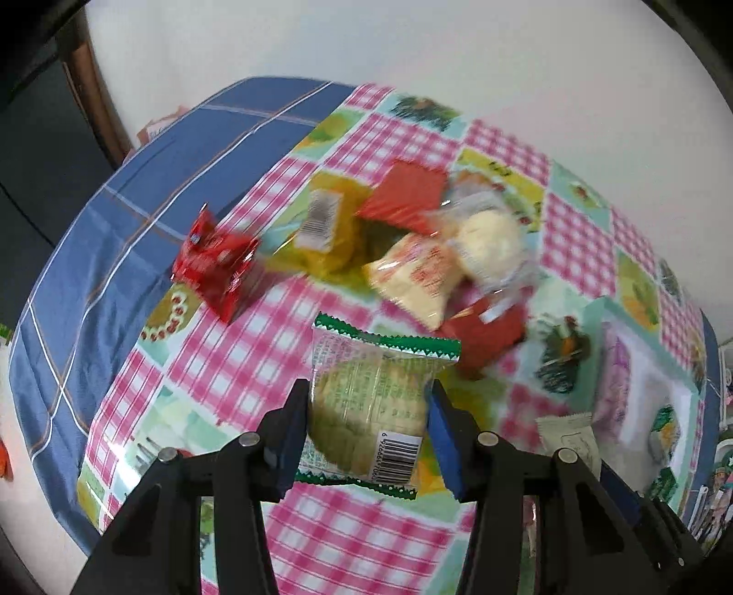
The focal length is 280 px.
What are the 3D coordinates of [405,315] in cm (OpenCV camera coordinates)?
(3.0, 0.1, 20.8)

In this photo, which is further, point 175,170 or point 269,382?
point 175,170

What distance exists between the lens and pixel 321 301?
0.676ft

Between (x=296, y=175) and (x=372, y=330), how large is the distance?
18.0 centimetres

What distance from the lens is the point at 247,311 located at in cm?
20.0

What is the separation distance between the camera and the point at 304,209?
24.1 cm

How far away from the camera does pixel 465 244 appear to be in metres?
0.170

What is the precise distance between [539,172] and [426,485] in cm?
37.0

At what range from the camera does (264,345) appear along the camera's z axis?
0.629 feet

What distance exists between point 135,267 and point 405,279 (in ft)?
0.835

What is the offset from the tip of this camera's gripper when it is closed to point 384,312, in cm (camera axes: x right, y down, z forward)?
(1.4, -3.6, 7.6)

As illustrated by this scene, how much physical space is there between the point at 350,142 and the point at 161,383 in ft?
1.002

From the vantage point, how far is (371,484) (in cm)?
10.3

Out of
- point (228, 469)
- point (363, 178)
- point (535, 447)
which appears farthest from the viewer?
point (363, 178)

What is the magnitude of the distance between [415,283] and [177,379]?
19.0 cm

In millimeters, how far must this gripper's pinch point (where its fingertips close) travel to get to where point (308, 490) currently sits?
91

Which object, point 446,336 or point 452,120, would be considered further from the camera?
point 452,120

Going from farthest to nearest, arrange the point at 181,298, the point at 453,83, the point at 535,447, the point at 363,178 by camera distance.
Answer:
the point at 453,83
the point at 363,178
the point at 181,298
the point at 535,447

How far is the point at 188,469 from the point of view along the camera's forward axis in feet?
0.208

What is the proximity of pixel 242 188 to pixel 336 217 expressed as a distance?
13.8 centimetres

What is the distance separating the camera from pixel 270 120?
0.304m

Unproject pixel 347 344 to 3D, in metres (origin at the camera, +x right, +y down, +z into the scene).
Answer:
(-0.007, 0.012, 0.117)

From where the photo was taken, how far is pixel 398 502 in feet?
0.511

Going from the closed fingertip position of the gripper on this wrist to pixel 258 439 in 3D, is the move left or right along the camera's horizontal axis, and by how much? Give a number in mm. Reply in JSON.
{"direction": "left", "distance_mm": 32}

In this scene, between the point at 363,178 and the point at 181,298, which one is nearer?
the point at 181,298

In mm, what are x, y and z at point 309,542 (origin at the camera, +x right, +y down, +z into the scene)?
(-37, 149, 137)

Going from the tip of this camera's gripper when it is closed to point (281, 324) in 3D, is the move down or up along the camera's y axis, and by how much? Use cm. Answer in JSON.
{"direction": "up", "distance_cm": 2.8}
